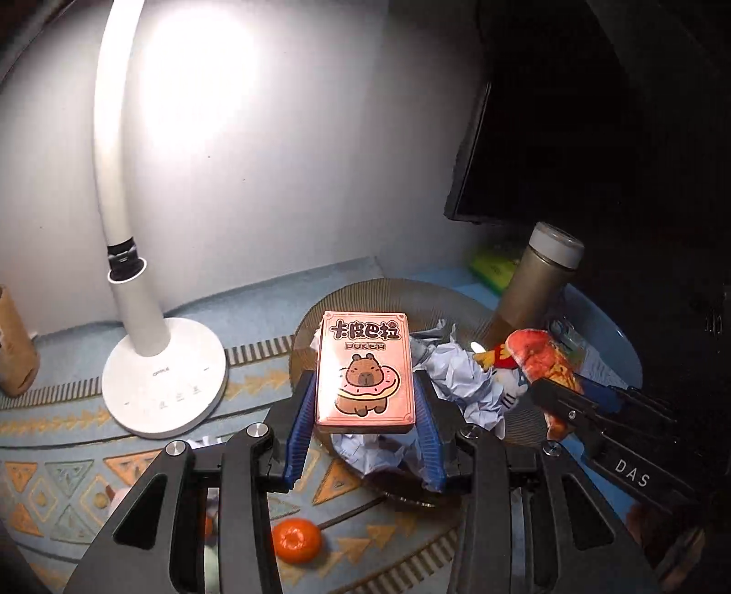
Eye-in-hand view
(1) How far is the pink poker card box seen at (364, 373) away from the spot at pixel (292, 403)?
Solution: That's roughly 3.4 cm.
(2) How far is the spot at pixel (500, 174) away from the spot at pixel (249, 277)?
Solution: That's roughly 35.1 cm.
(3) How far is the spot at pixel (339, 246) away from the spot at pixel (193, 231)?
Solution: That's roughly 20.1 cm.
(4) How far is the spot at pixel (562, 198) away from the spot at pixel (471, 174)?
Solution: That's roughly 22.9 cm.
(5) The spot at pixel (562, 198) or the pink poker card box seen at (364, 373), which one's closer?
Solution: The pink poker card box seen at (364, 373).
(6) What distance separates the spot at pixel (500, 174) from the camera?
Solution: About 29.3 cm.
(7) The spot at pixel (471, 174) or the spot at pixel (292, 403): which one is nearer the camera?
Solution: Closer: the spot at pixel (292, 403)
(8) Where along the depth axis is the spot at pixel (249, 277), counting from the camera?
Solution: 34.9 cm, roughly.
